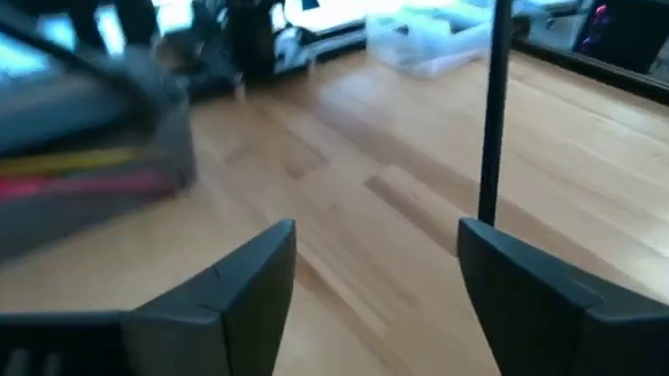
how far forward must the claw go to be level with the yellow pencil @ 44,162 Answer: 8.7 in
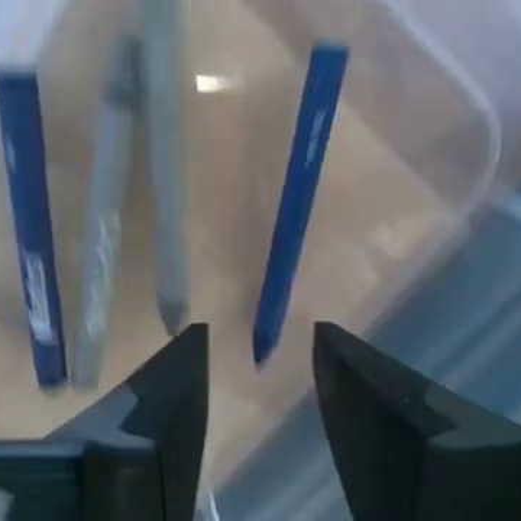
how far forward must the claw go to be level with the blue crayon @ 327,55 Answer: 0.5 in
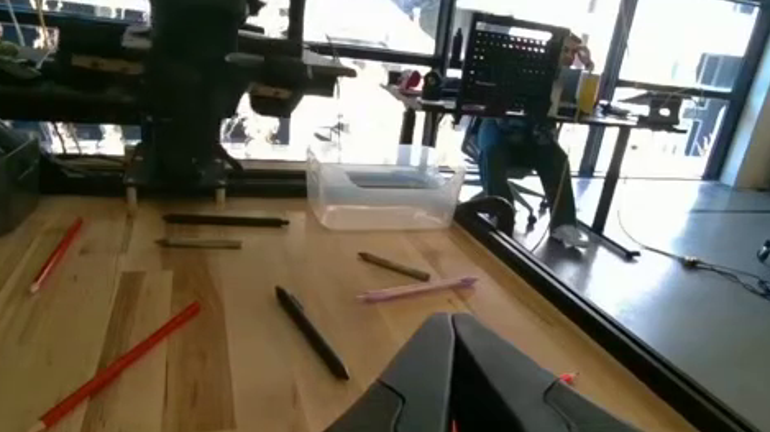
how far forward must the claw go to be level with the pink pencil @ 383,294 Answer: 14.6 in
